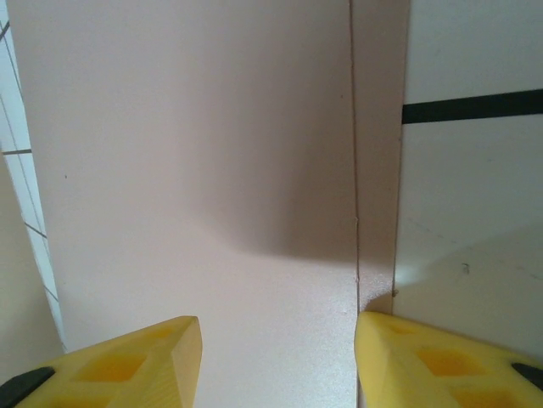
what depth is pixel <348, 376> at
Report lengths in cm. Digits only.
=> 10.0
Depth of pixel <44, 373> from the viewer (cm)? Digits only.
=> 6.2
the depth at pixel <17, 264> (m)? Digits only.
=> 0.518
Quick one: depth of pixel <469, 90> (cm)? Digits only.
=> 5.9
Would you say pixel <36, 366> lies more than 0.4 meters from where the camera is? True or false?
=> true
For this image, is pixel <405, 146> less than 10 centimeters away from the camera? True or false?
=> true
